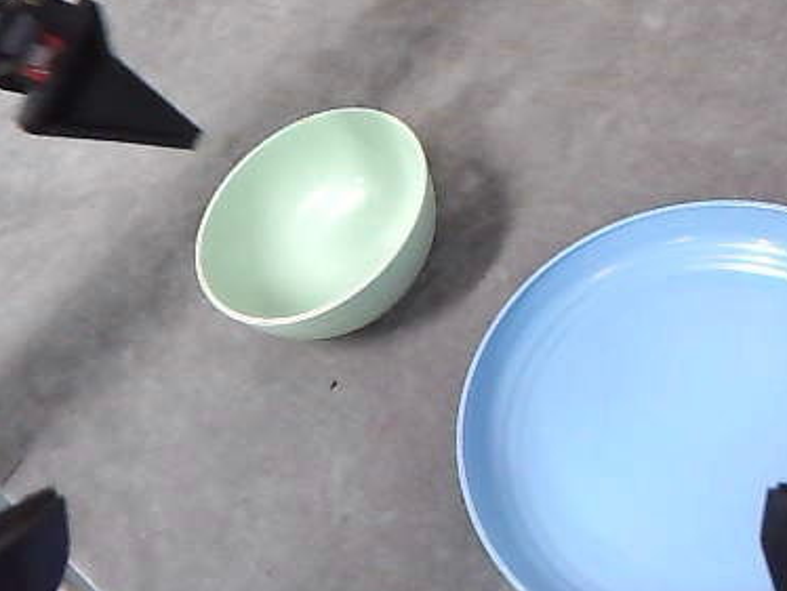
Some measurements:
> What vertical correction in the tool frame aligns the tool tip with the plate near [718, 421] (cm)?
12.0cm down
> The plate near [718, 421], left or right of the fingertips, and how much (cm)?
12.4cm right
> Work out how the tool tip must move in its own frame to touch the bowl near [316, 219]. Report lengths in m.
0.057m left / 0.089m down / 0.425m forward
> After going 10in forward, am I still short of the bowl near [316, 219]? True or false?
True
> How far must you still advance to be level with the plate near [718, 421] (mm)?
~240mm
